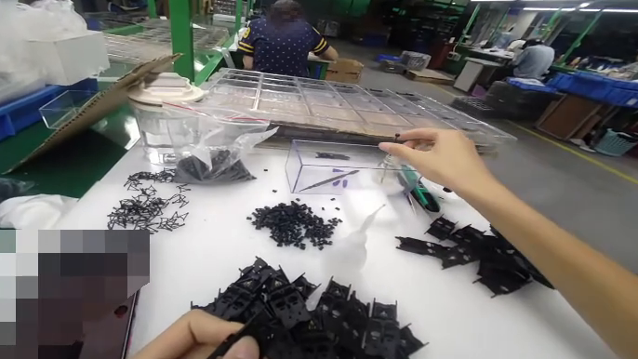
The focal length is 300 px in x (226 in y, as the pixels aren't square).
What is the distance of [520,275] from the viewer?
33.8 cm

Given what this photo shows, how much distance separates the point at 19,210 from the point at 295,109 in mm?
397

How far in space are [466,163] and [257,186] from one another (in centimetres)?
24.1

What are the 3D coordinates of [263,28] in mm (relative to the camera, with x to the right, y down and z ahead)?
(-247, -889, 1200)

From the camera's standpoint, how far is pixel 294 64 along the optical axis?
126.2cm

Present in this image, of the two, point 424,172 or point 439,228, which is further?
point 439,228

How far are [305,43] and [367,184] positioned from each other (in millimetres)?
1182

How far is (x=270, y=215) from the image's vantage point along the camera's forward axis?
0.335 meters

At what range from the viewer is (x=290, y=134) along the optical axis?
0.525 meters

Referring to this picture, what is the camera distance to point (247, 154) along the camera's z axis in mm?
456

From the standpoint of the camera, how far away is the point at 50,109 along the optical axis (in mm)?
496

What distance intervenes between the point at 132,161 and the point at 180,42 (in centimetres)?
41.2

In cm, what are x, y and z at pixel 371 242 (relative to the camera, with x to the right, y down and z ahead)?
(5.5, 8.7, 34.0)

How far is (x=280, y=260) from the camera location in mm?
297

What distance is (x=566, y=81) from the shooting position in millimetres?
2954

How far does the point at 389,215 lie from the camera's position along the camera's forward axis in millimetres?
375

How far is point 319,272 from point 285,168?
0.660 ft

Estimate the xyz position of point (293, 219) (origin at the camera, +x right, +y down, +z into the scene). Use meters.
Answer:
(-0.030, 0.058, 0.341)

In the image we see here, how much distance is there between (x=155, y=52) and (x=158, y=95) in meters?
0.931
